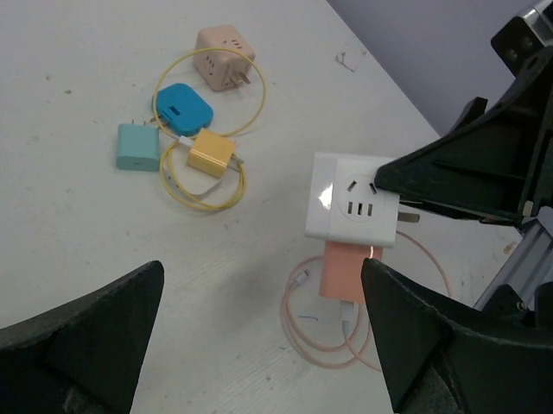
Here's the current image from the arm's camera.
[request] Tell me how wide the teal plug at (136, 140) is. (Unit: metres)
[reply] 0.039 m
[request] For my lab report, what is the width of the yellow plug at (210, 154), in metres?
[reply] 0.041 m
[request] Quick check: width of the white socket block at (348, 210), in metres?
[reply] 0.056 m
[request] Which one's further back, the teal plug at (136, 140) or the white socket block at (348, 210)?
[reply] the teal plug
